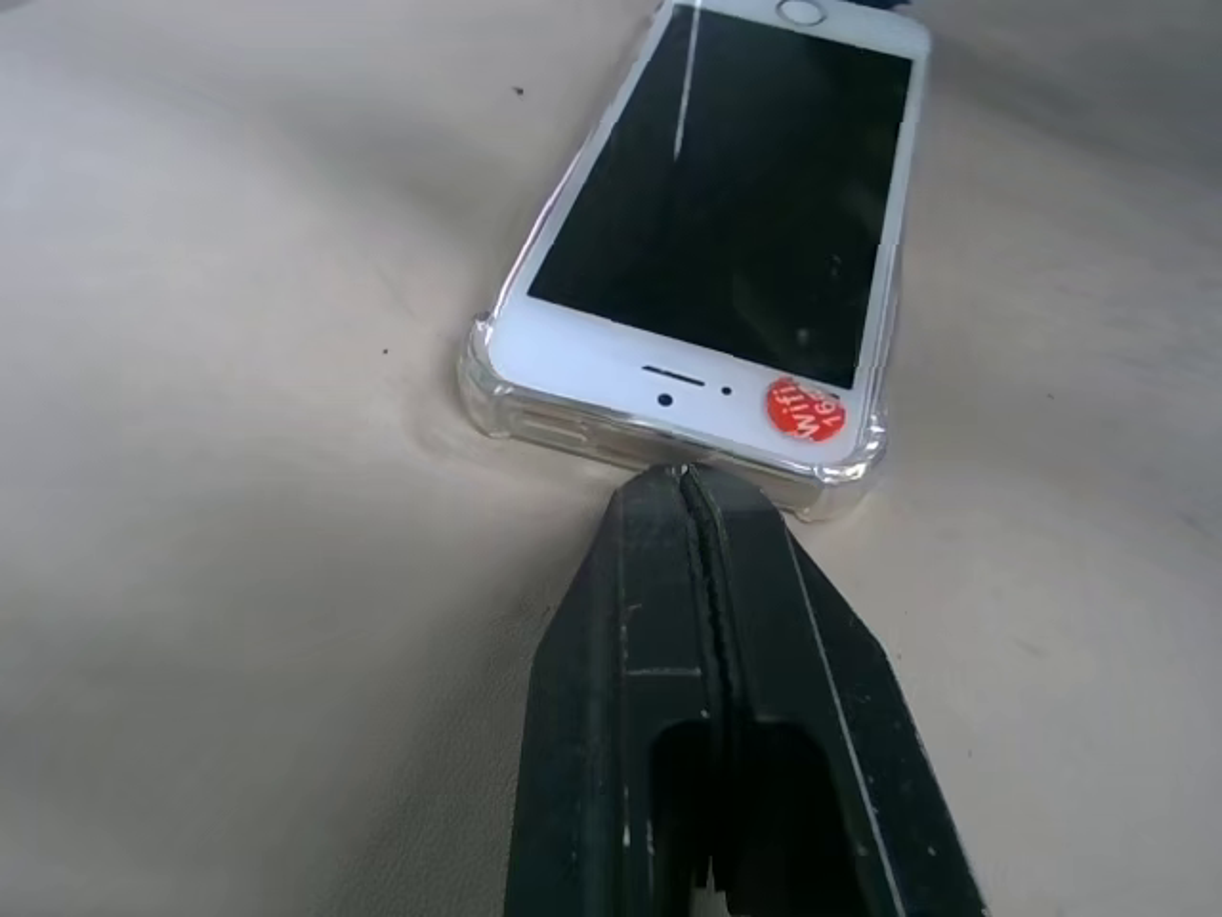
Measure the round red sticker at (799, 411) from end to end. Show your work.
Real size ≈ 1.1 cm
Opposite edges: (767, 398), (840, 427)
Size in pixels = sqrt((840 - 767)^2 + (427 - 398)^2) = 79 px
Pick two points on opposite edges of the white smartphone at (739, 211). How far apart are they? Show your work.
Real size ≈ 5.7 cm
Opposite edges: (570, 168), (895, 252)
Size in pixels = sqrt((895 - 570)^2 + (252 - 168)^2) = 336 px
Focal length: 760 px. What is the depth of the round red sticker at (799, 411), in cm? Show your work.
Distance = focal length * real size / size in pixels = 760 * 1.1 / 79 = 10.6 cm
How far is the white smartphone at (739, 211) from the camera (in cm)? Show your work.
Distance = focal length * real size / size in pixels = 760 * 5.7 / 336 = 12.9 cm
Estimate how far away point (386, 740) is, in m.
0.09
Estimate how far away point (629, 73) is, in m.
0.14
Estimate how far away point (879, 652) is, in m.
0.06
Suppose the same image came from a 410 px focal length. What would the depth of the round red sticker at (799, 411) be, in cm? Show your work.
Distance = focal length * real size / size in pixels = 410 * 1.1 / 79 = 5.7 cm
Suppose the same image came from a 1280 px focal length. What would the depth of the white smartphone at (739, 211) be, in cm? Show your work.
Distance = focal length * real size / size in pixels = 1280 * 5.7 / 336 = 21.7 cm
